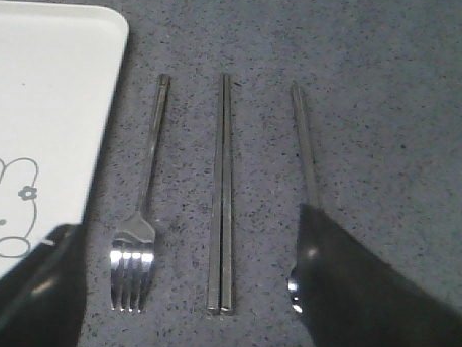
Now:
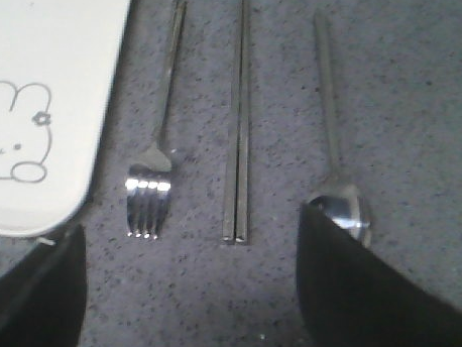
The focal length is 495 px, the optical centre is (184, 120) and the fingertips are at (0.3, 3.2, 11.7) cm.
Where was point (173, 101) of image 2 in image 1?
[158, 171]
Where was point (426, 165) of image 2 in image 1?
[406, 226]
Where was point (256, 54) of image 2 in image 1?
[237, 124]
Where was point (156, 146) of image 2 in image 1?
[141, 216]
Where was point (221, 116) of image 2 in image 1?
[205, 184]
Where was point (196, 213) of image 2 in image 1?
[180, 283]
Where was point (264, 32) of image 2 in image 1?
[245, 103]
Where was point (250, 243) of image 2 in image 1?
[236, 312]
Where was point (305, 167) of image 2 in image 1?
[288, 232]
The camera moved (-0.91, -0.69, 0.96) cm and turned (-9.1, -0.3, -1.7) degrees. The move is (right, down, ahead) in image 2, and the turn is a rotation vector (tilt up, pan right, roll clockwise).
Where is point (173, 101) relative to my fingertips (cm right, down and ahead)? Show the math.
In image 1: (158, 171)
Lens distortion: small
Without the rotation = (158, 171) rotated by (9.1, 0.3, 1.7) degrees = (160, 91)
Parallax in x = 160 - 173 = -13 px
Pixels from centre = 160 - 184 = -24 px
Depth = (focal length * move right - pixels from centre * move ahead) / parallax = (495 * (-0.91) - (-24) * 0.96) / (-13) = (-450.45 - (-23.04)) / (-13) = -427.41 / (-13) = 32.9 cm
Right of the camera = (x - centre x) * depth / focal length = (173 - 184) * 32.9 / 495 = -0.7 cm
Down from the camera = (y - centre y) * depth / focal length = (101 - 120) * 32.9 / 495 = -1.3 cm
From the fingertips = (right, down, depth) - fingertips = (-0.7, -1.3, 32.9) - (0.3, 3.2, 11.7) = (-1.0, -4.5, 21.2) cm
Between the fingers? no
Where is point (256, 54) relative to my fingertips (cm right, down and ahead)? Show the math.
In image 1: (237, 124)
Lens distortion: small
Without the rotation = (237, 124) rotated by (9.1, 0.3, 1.7) degrees = (241, 46)
Parallax in x = 241 - 256 = -15 px
Pixels from centre = 241 - 184 = 57 px
Depth = (focal length * move right - pixels from centre * move ahead) / parallax = (495 * (-0.91) - 57 * 0.96) / (-15) = (-450.45 - 54.72) / (-15) = -505.17 / (-15) = 33.7 cm
Right of the camera = (x - centre x) * depth / focal length = (256 - 184) * 33.7 / 495 = 4.9 cm
Down from the camera = (y - centre y) * depth / focal length = (54 - 120) * 33.7 / 495 = -4.5 cm
From the fingertips = (right, down, depth) - fingertips = (4.9, -4.5, 33.7) - (0.3, 3.2, 11.7) = (4.6, -7.7, 22.0) cm
Between the fingers? no
